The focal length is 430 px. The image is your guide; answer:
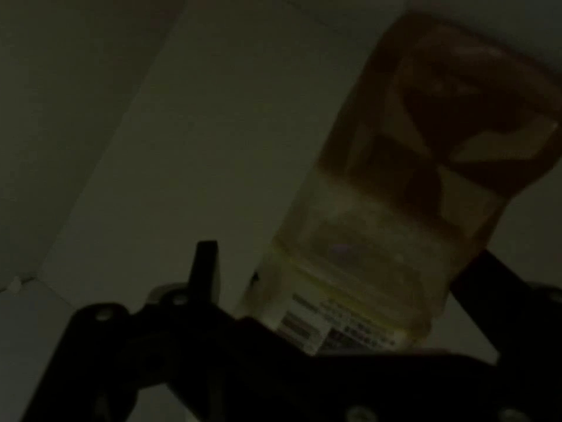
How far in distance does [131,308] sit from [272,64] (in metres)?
0.254

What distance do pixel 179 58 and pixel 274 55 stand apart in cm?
8.4

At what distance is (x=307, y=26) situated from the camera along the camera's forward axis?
336mm

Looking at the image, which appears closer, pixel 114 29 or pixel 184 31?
pixel 114 29

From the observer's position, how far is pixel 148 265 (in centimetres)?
39.0

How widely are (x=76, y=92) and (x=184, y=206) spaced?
0.411 feet

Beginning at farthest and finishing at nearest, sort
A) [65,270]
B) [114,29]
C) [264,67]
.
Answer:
[65,270] > [264,67] > [114,29]

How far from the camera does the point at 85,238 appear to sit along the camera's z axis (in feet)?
1.314

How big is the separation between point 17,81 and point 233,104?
6.28 inches

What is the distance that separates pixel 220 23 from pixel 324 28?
8.6 centimetres

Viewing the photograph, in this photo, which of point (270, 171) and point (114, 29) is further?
point (270, 171)

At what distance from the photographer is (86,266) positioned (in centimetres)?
40.3

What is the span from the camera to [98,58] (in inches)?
12.03

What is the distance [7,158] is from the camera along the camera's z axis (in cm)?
28.2

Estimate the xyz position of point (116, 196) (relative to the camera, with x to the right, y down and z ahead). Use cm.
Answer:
(-15.2, -1.4, 38.9)

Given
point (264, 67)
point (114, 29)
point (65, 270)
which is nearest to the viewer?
point (114, 29)

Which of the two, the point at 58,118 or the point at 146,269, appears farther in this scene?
the point at 146,269

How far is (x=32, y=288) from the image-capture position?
15.69 inches

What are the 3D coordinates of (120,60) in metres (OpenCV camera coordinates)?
(-0.125, -0.117, 0.329)

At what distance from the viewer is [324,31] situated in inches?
13.13

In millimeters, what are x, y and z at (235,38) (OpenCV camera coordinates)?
(-38, -141, 351)

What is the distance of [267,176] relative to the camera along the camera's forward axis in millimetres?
355

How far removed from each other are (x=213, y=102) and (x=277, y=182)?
0.087 metres
